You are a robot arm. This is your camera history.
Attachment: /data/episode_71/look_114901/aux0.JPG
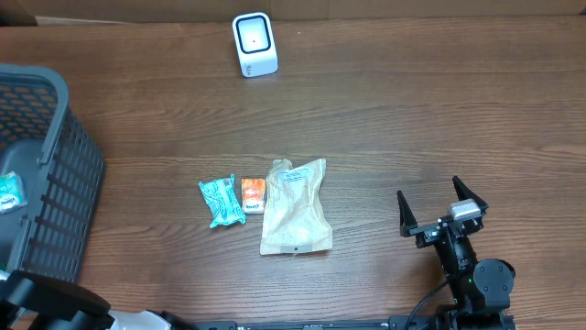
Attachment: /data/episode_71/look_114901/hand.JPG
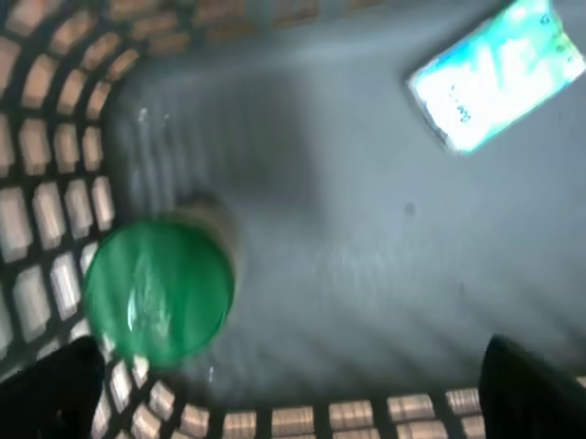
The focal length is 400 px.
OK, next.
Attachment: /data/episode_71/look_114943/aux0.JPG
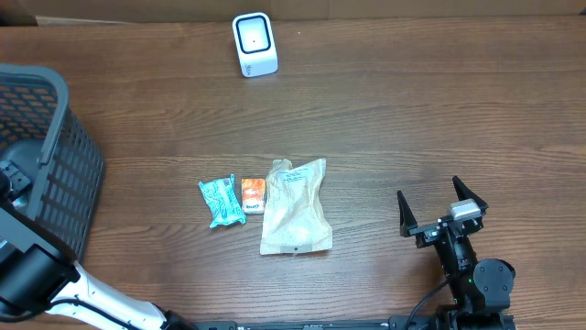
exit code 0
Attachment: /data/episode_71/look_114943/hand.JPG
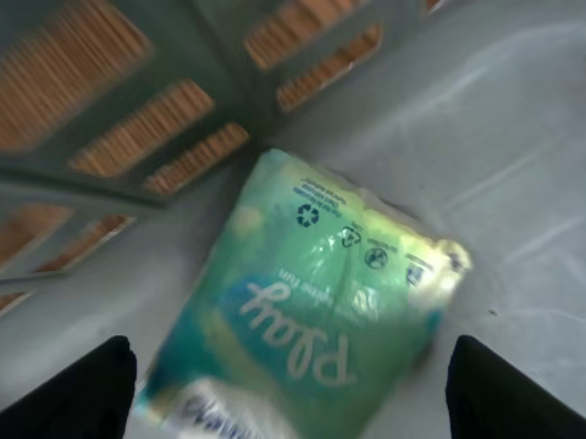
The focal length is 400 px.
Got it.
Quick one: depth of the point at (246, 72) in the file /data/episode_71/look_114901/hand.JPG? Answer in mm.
238 millimeters.
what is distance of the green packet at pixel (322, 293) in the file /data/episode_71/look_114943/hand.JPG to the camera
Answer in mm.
81 millimeters.
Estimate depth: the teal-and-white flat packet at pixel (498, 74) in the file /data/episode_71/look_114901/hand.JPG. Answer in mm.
210 millimeters.
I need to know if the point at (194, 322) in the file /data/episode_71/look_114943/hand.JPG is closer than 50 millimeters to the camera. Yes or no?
No.
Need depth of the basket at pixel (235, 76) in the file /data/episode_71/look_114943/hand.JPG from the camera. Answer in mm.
73 millimeters.
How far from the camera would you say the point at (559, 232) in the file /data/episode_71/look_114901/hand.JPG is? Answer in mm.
253 millimeters.
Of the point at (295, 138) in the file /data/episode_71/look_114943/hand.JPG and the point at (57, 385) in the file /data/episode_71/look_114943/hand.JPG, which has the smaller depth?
The point at (57, 385) in the file /data/episode_71/look_114943/hand.JPG.
